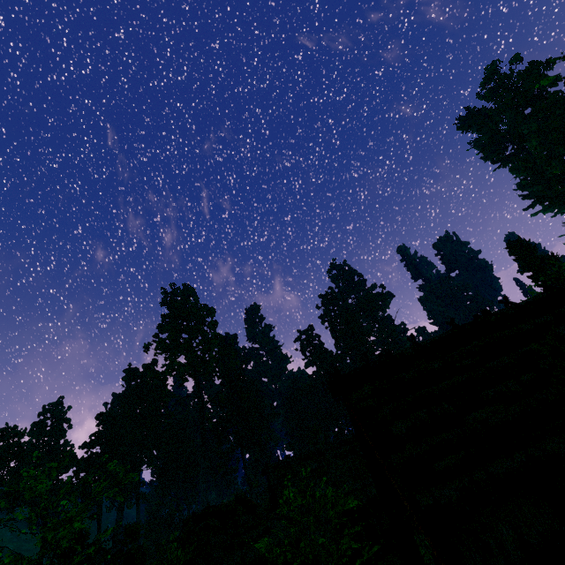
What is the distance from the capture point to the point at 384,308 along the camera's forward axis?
74.1m

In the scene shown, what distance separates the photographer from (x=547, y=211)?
63.0 meters

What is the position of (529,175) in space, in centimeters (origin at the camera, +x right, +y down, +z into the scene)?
(5776, -2511, 6612)

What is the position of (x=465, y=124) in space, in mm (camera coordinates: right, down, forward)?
(51672, -44451, 79688)

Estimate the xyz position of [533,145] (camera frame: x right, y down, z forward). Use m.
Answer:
(48.82, -26.68, 54.91)

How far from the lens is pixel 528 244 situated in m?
39.6

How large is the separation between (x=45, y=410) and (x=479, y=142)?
11748 centimetres

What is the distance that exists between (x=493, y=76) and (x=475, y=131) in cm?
1332

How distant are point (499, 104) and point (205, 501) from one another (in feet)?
340

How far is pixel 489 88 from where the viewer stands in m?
67.9

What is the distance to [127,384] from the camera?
6594 centimetres

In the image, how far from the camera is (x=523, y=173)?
213 ft

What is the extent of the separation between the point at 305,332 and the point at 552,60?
214 feet

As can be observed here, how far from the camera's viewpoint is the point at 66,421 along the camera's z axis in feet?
180

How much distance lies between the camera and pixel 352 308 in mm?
78125

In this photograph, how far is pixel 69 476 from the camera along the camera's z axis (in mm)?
23766
